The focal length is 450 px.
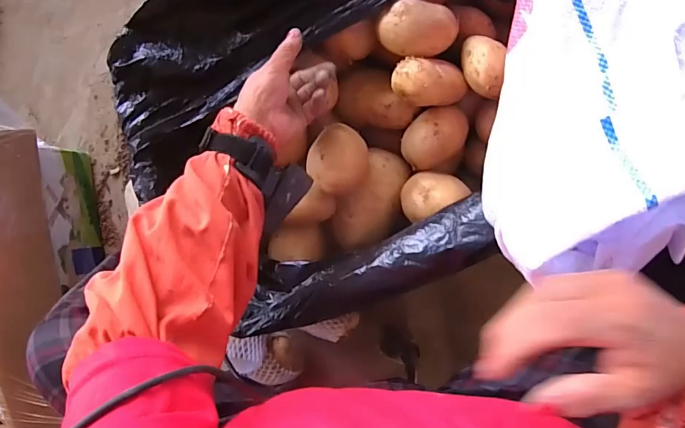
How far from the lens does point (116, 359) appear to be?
0.734 ft

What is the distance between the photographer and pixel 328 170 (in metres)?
0.46

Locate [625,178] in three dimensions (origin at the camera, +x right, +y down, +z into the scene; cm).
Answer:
(15.8, -2.2, 21.7)

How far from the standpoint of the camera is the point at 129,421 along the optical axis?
190 mm

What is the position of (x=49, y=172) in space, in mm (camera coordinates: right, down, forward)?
(-506, -77, 660)

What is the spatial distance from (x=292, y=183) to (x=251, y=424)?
22.2 centimetres

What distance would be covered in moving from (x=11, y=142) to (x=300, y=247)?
449 mm

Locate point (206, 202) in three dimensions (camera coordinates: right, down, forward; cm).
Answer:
(-9.8, -0.9, 31.4)

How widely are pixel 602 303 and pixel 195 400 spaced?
210 millimetres

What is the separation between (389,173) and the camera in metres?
0.52

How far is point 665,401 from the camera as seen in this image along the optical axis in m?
0.16

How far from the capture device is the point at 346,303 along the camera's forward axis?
432 millimetres

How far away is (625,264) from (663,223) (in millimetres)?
48

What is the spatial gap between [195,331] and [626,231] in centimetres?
32.2

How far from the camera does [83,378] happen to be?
0.719 ft

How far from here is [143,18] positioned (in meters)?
0.43

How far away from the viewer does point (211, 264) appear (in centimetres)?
30.4
